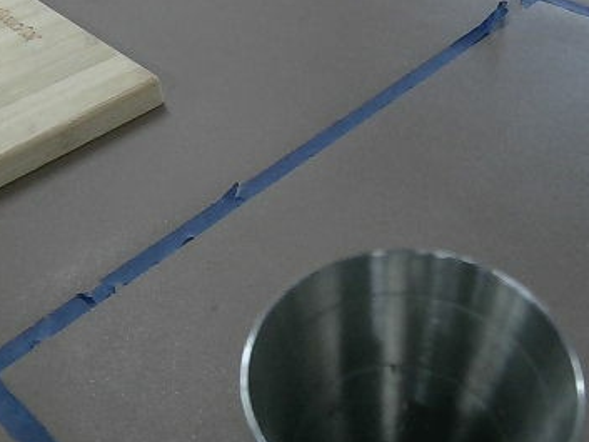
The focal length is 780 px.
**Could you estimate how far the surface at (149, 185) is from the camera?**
15 inches.

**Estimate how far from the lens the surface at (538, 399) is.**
6 inches.

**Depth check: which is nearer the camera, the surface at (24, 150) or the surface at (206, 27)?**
The surface at (24, 150).

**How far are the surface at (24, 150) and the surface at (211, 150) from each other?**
3 inches.

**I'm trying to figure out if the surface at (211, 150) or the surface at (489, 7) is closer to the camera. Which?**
The surface at (211, 150).

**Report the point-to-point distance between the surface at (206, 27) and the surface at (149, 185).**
6 inches.

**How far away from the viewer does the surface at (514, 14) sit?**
19 inches.

